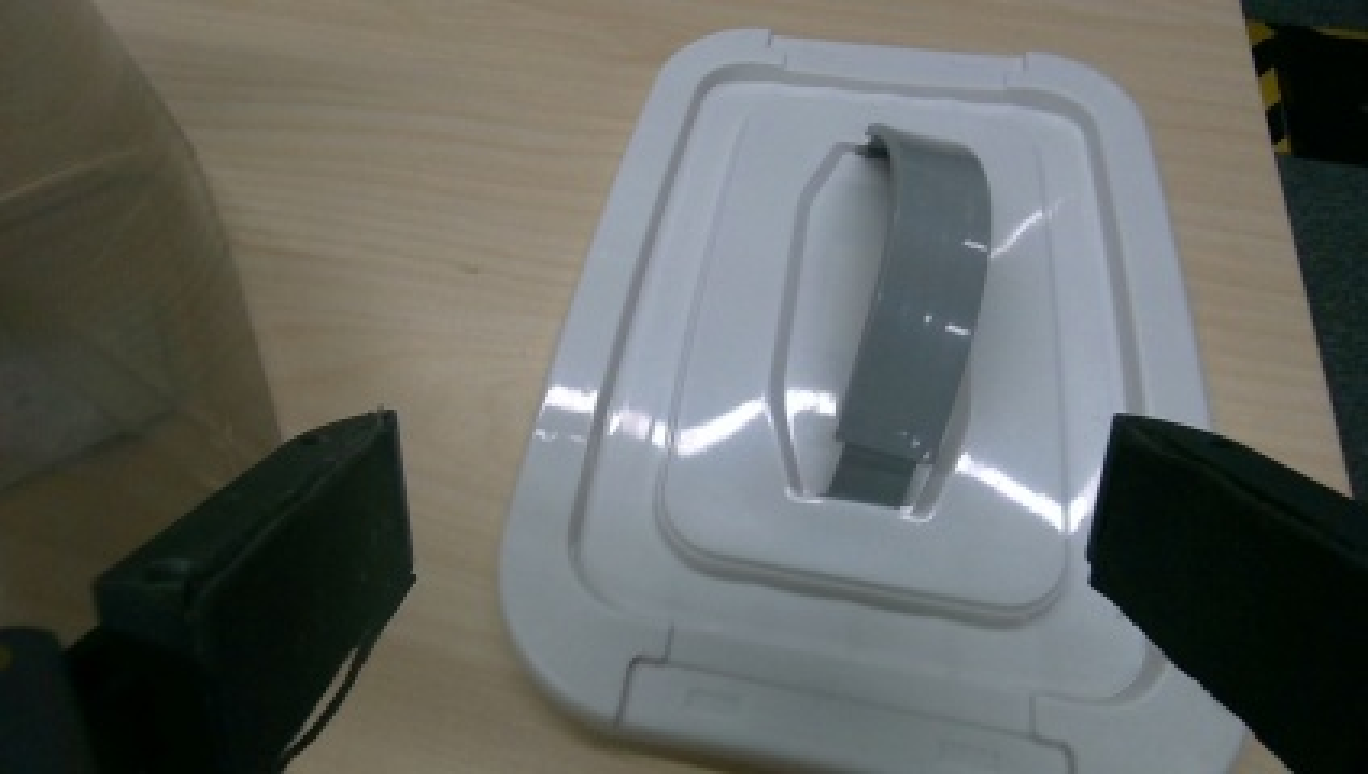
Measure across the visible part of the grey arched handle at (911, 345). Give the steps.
Physical size ≈ 9.7 cm
Opposite edges: (896, 506), (931, 140)
Size in the image = √((931 − 896)² + (506 − 140)²) = 368 px
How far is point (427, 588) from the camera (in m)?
0.17
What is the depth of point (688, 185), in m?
0.24
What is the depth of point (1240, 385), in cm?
19.4
